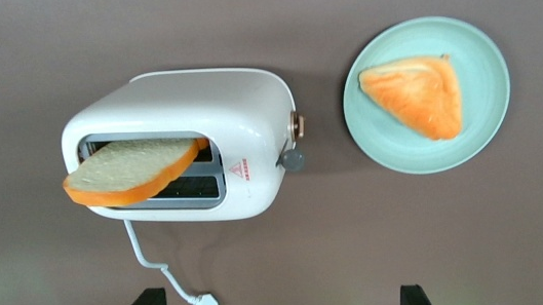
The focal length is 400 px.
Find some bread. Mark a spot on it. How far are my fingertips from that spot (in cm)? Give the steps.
Where the fingertips would meet: at (287, 282), depth: about 15.5 cm
Bread: at (133, 172), depth: about 35.3 cm
Ahead = object depth - fingertip depth = 35.3 - 15.5 = 19.8 cm
Right of the fingertips: about -15.0 cm
Down from the fingertips: about -3.1 cm
Straight-line distance = sqrt(ahead^2 + right^2 + down^2) = sqrt(19.8^2 + (-15.0)^2 + (-3.1)^2) = 25.0 cm
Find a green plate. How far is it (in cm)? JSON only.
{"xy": [482, 120], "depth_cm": 50.7}
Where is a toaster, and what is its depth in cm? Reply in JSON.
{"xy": [184, 120], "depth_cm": 37.6}
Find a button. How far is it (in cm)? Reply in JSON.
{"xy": [292, 160], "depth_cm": 40.2}
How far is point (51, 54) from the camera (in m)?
0.530
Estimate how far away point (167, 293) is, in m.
0.692
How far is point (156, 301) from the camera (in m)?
0.128
